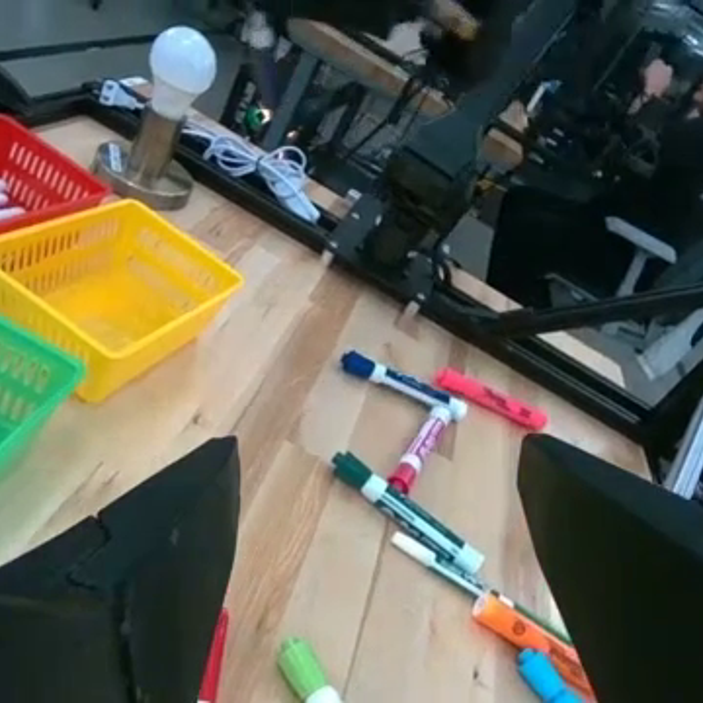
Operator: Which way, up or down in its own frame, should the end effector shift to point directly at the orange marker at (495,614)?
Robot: down
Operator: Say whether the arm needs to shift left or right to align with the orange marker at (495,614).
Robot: right
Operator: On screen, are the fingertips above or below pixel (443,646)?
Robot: above
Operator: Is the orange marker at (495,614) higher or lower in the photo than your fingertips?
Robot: lower
